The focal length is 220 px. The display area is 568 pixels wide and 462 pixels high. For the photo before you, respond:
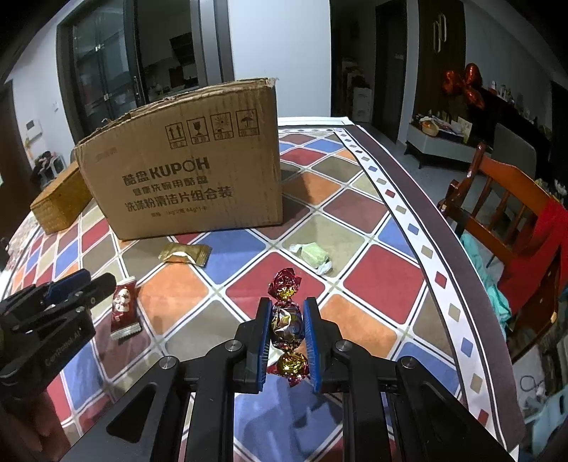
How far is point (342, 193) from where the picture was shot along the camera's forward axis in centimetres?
28.6

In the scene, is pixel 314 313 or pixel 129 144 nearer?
pixel 314 313

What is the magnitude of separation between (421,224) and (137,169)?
1.066 feet

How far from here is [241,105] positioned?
142mm

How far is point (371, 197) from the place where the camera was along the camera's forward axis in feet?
0.912

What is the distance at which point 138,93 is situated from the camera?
1014 mm

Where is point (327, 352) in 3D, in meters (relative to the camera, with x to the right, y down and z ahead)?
(0.015, 0.040, 0.073)

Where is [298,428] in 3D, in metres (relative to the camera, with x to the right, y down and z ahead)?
(0.008, 0.123, 0.108)

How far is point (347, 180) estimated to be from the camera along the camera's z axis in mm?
308

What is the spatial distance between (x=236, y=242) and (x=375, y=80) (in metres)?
3.449

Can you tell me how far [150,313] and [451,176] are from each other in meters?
2.564

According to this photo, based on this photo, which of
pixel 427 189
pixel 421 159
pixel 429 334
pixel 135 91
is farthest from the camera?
pixel 421 159

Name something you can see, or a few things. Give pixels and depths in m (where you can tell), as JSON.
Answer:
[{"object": "wooden chair", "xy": [516, 184]}, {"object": "foil-wrapped twist candy", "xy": [287, 325], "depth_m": 0.100}, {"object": "pale green sweet", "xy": [312, 254], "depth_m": 0.201}]

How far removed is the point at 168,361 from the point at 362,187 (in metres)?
0.305

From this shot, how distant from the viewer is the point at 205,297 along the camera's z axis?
0.184m

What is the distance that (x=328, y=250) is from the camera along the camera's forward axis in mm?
217

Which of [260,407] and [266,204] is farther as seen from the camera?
[266,204]

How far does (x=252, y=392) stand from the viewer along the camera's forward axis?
6.2cm
